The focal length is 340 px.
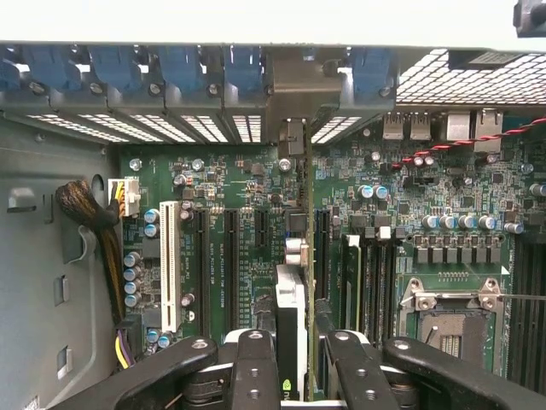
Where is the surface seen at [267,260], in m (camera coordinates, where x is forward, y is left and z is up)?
(0.233, 0.003, -0.035)

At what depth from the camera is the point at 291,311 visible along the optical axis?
13.4 centimetres

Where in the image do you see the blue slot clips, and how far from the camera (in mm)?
(179,69), 105 mm

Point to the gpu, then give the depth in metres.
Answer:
[290,320], 0.133 metres

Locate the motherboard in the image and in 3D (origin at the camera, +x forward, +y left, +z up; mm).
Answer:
(230, 184), at (228, 28, 17)

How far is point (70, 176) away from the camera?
17.9 cm

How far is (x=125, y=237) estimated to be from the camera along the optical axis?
0.228 metres

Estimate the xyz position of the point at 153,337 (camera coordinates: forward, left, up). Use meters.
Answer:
(0.226, 0.080, -0.087)

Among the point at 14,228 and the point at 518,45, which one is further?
the point at 14,228

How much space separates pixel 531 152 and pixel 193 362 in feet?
0.856

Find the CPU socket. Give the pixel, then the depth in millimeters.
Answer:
(448, 320), 237 millimeters

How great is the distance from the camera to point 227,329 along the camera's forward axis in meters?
0.233

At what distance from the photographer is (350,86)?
0.388 ft

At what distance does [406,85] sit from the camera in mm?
160

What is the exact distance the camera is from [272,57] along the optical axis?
0.111 metres

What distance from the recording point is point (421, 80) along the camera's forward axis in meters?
0.152

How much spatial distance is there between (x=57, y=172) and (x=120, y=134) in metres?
0.037

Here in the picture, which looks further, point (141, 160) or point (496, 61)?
point (141, 160)

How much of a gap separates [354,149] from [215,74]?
0.449 feet

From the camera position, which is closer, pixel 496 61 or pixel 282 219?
pixel 496 61

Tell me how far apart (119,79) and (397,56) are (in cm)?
9.2
